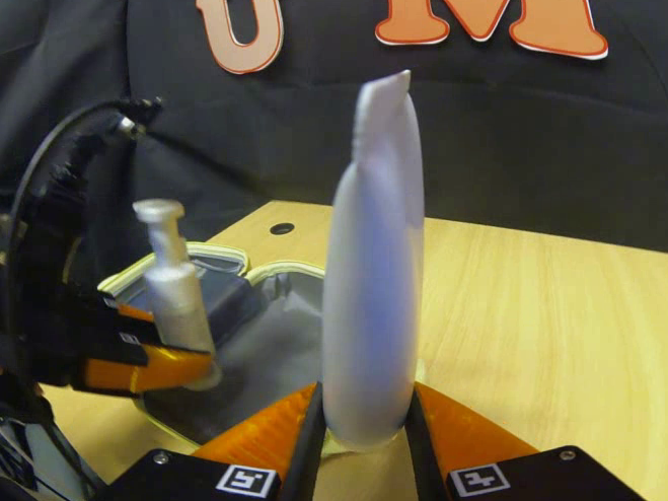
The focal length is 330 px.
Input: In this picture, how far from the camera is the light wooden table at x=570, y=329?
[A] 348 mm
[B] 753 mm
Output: [A]
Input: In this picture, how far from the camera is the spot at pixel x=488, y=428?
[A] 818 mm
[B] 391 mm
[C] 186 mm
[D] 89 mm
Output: [D]
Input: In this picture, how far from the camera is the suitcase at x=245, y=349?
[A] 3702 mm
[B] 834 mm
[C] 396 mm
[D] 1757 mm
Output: [C]
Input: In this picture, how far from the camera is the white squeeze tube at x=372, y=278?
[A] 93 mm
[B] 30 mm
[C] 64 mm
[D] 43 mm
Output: [A]
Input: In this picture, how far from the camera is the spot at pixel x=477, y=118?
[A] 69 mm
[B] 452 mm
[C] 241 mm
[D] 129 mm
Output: [B]
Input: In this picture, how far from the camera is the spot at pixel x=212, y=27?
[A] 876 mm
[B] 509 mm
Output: [B]
